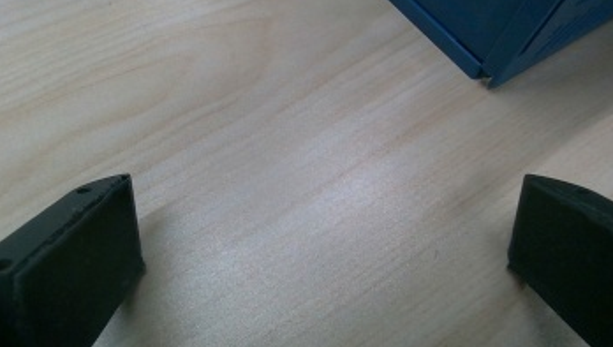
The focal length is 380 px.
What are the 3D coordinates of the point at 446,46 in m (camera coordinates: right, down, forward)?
(0.047, -0.043, 0.129)

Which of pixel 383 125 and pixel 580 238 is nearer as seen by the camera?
pixel 580 238

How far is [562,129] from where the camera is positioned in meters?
0.120

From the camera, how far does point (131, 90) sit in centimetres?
11.7

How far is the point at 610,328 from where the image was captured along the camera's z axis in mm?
69

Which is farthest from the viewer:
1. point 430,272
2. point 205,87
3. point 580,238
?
point 205,87

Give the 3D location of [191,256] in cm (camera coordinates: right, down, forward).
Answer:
(-3.0, 2.1, 9.6)

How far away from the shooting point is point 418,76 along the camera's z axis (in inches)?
4.95

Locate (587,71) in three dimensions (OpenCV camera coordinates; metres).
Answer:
(0.093, -0.034, 0.130)

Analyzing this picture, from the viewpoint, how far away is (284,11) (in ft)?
0.445

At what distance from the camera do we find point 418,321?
0.093m

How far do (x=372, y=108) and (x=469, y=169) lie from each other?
33 mm

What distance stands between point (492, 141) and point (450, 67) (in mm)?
29

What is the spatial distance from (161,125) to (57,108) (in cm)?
3.4

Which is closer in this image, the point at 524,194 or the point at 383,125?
the point at 524,194

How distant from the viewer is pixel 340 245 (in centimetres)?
10.0

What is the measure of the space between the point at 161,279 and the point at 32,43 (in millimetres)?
97

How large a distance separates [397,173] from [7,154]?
113 mm

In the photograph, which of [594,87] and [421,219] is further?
[594,87]

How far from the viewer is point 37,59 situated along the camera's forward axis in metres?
0.121

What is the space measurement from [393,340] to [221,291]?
0.043m

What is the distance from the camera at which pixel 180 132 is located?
112 mm

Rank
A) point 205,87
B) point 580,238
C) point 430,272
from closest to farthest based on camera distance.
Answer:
point 580,238 → point 430,272 → point 205,87
